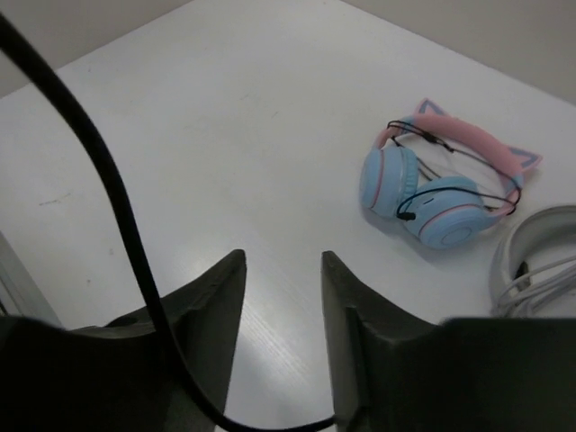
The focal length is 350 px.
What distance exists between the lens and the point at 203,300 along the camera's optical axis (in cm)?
9.0

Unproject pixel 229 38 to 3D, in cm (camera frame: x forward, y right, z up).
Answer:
(64.1, -12.2, 32.0)

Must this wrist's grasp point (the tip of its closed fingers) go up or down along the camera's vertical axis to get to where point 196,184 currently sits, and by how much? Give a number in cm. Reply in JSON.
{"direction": "up", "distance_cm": 5.8}

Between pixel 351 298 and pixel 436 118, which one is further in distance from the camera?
pixel 436 118

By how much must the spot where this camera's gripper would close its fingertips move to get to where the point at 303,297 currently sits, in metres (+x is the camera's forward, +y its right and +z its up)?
(0.231, 0.014, -0.071)

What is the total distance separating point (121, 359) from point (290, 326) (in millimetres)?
332

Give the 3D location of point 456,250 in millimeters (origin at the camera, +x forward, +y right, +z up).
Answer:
(402, 184, -43)

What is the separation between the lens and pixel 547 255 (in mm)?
387

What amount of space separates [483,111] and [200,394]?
0.566m

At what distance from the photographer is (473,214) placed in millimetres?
349

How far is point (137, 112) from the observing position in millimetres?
544

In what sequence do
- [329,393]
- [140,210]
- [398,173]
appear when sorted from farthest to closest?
[140,210] → [398,173] → [329,393]

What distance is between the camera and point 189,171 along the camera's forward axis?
47.8 centimetres

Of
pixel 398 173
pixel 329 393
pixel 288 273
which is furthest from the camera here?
pixel 288 273

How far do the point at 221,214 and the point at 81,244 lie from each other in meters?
0.172

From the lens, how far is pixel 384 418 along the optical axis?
0.056 meters

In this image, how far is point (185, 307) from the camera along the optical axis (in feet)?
0.277

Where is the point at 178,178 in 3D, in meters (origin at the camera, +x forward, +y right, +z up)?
(0.472, -0.157, 0.047)

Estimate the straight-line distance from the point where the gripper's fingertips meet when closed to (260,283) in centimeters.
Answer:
25.0

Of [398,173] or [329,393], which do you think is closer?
[329,393]

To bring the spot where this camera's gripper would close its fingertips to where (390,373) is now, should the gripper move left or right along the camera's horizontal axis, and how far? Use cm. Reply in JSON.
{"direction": "right", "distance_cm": 1.9}

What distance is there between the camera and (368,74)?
57.2cm

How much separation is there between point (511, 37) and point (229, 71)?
439mm

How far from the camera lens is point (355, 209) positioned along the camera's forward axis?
17.18 inches

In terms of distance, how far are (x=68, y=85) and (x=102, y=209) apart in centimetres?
28.2

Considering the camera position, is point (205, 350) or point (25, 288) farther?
point (25, 288)

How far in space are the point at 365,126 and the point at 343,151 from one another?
5.9cm
